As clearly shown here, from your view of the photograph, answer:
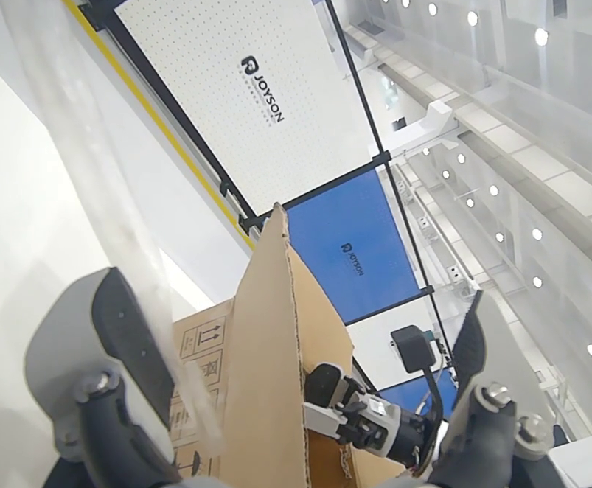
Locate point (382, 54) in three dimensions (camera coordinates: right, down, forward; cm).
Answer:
(256.2, -558.3, 1077.3)

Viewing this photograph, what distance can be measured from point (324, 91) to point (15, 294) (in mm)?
2114

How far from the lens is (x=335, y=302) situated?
324.0 cm

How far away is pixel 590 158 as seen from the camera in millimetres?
6782

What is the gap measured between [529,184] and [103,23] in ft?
29.184

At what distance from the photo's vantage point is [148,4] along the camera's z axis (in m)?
1.861

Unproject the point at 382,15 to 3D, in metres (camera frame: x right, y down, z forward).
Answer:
(2.628, -6.997, 11.195)

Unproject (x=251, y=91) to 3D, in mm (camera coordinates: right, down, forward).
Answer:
(-261, -886, 2132)

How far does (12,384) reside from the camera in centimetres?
27.4

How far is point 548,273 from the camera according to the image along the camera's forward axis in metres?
7.747

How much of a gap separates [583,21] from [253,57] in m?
7.132

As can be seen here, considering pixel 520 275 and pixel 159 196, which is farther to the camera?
pixel 520 275

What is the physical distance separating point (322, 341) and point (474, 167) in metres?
10.304

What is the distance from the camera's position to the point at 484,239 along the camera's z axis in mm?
9387

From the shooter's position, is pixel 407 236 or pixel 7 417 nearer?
pixel 7 417

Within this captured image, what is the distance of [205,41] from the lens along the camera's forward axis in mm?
1969

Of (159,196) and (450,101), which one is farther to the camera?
(450,101)

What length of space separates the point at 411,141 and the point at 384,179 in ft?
24.603

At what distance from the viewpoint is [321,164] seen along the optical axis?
2424 mm

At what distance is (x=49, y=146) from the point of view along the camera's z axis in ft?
1.396

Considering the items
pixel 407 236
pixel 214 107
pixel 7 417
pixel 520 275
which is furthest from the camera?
pixel 520 275

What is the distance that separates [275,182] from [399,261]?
127.7 centimetres

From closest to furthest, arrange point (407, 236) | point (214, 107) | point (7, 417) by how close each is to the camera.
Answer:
1. point (7, 417)
2. point (214, 107)
3. point (407, 236)
